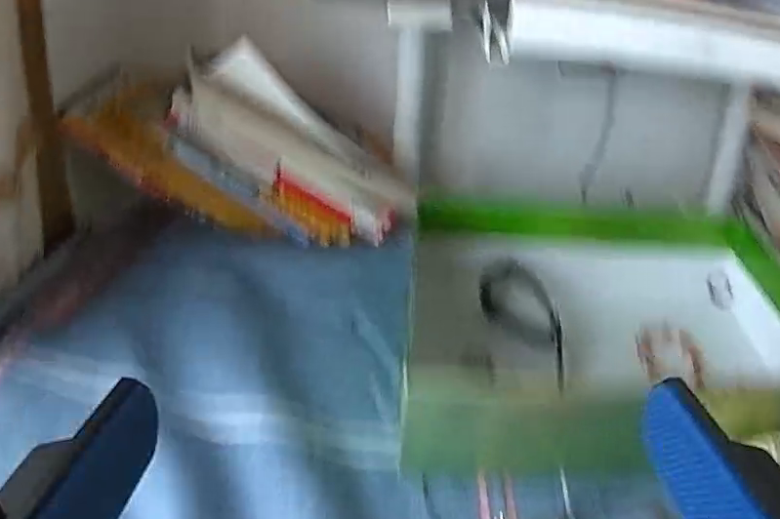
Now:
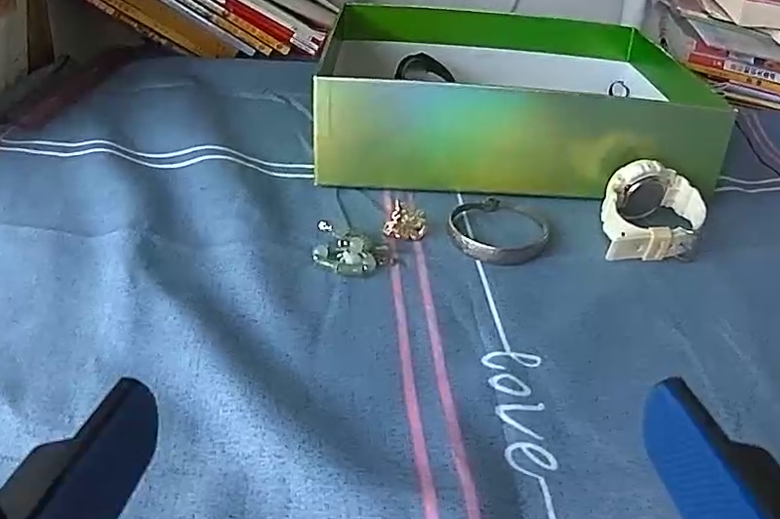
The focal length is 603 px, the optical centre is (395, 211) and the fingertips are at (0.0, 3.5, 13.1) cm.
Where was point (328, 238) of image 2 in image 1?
out of view
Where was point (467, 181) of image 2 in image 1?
[570, 458]
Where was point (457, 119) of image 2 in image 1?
[567, 422]
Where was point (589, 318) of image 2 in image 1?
out of view
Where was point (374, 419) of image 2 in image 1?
out of view
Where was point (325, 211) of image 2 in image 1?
[413, 518]
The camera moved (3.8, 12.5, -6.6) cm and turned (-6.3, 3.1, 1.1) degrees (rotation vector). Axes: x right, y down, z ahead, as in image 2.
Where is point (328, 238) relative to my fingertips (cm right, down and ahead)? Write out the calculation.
Same point in image 1: out of view, so can't triangulate
Depth ~ 33.4 cm
Right of the camera = (x - centre x) * depth / focal length = (328 - 395) * 33.4 / 603 = -3.7 cm
Down from the camera = (y - centre y) * depth / focal length = (238 - 211) * 33.4 / 603 = 1.5 cm
From the fingertips = (right, down, depth) - fingertips = (-3.7, 1.5, 33.4) - (0.0, 3.5, 13.1) = (-3.7, -2.0, 20.3) cm
Is that point where the fingertips would close? no
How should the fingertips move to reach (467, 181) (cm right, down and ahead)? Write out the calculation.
Same point in image 1: (570, 458)
Lens distortion: too large to triangulate
Depth ~ 37.8 cm
Right of the camera = (x - centre x) * depth / focal length = (467 - 395) * 37.8 / 603 = 4.5 cm
Down from the camera = (y - centre y) * depth / focal length = (181 - 211) * 37.8 / 603 = -1.9 cm
From the fingertips = (right, down, depth) - fingertips = (4.5, -1.9, 37.8) - (0.0, 3.5, 13.1) = (4.5, -5.4, 24.7) cm
Is that point where the fingertips would close? no
